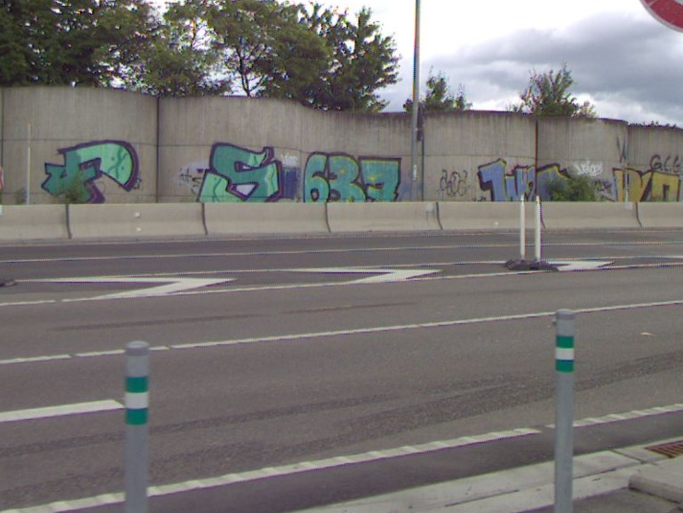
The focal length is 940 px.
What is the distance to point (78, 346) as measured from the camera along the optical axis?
26.2 feet

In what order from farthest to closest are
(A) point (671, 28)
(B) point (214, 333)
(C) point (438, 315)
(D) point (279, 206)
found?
1. (D) point (279, 206)
2. (C) point (438, 315)
3. (B) point (214, 333)
4. (A) point (671, 28)

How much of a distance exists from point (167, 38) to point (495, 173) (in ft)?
40.8

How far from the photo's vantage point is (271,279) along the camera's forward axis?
1347cm

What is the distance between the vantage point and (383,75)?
39139 mm

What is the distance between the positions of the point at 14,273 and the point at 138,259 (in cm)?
283

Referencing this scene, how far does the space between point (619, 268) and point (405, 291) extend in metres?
4.98

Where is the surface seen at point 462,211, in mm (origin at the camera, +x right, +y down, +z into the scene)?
(3382, -1268, 27411)

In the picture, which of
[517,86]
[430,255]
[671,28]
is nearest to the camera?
[671,28]

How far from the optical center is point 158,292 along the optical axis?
38.9 feet

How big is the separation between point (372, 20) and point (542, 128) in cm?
885

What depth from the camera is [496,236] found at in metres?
22.6

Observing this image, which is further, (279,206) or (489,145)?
(489,145)

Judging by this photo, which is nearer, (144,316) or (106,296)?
(144,316)

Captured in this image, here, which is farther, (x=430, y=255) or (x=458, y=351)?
(x=430, y=255)

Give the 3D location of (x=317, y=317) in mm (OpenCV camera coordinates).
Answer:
(-273, 616, 10120)

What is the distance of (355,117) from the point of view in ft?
111

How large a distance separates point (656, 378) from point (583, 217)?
22.2 metres

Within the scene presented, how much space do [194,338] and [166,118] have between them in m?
21.1

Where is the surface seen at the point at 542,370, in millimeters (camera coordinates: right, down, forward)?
(1600, 871, 7888)

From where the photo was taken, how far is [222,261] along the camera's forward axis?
52.9 feet

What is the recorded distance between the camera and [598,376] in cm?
771

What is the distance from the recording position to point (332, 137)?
1323 inches
